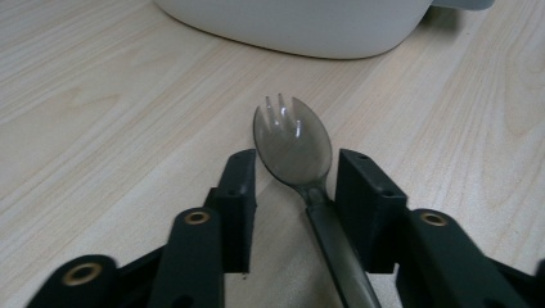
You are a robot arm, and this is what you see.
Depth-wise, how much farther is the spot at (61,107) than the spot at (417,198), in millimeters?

24

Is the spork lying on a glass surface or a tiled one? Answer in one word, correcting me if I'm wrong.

Wood-look

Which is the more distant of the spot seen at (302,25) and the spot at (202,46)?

spot at (202,46)

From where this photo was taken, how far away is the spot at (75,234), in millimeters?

105

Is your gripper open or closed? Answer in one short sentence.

Your gripper is open.

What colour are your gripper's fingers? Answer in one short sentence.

Your gripper's fingers are black.

